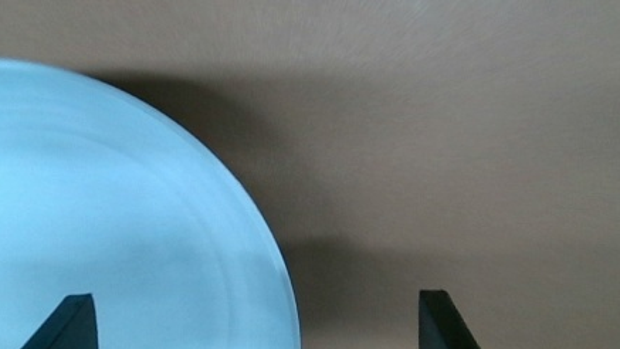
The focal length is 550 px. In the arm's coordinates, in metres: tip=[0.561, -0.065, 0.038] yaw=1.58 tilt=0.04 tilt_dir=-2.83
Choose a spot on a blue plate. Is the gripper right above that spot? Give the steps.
Blue plate: at (4, 187)
Spot straight below the gripper: (264, 265)
Gap right in the image: about -0.097 m
Gap up in the image: about 0.027 m
Image right, in the arm's axes = (cos(yaw), sin(yaw)) = (cos(1.58), sin(1.58)) = (-0.009, 1.000)
Image up, in the arm's axes = (-sin(yaw), cos(yaw)) = (-1.000, -0.009)
Move = gap right * image right + gap up * image up = -0.097 * (-0.009, 1.000) + 0.027 * (-1.000, -0.009) = (-0.026, -0.097) m
New position = tip + move = (0.561, -0.065) + (-0.026, -0.097) = (0.535, -0.162) m
Distance to move = sqrt((-0.026)^2 + (-0.097)^2) = 0.100 m
Lined up (within 0.02 m)? 0.100 >= 0.02, so no
